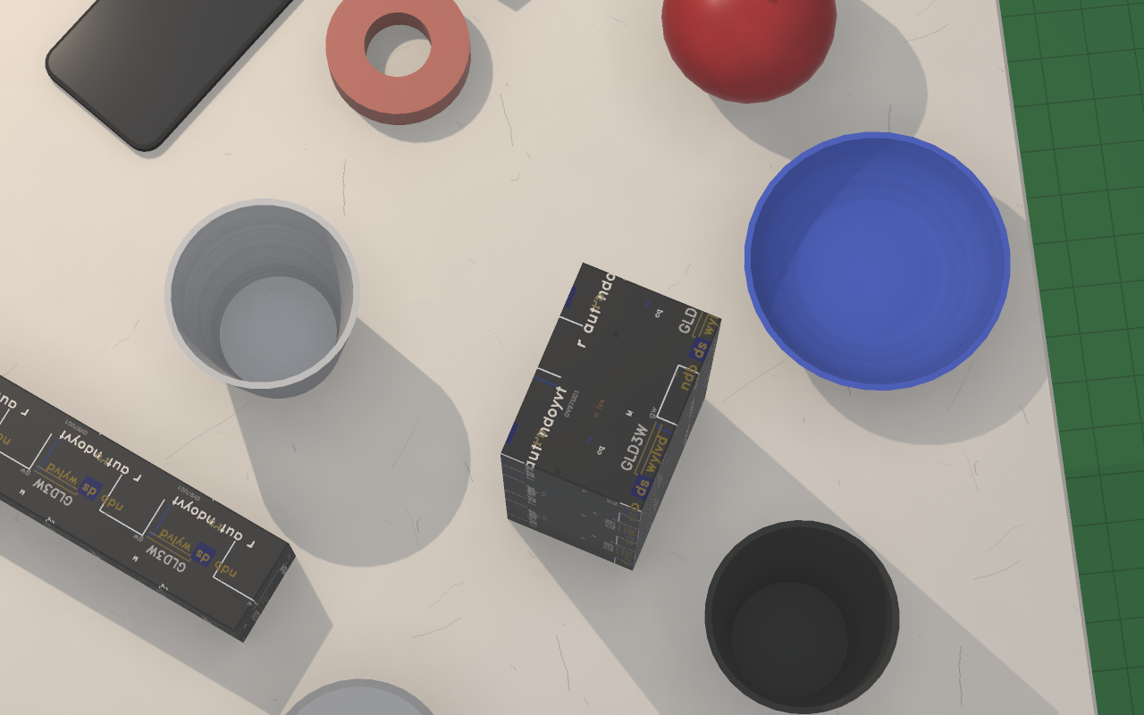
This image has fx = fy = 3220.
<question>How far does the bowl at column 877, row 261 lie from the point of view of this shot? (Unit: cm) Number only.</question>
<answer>152</answer>
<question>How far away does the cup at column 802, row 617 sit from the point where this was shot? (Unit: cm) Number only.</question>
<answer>149</answer>
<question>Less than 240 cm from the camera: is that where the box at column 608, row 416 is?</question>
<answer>Yes.</answer>
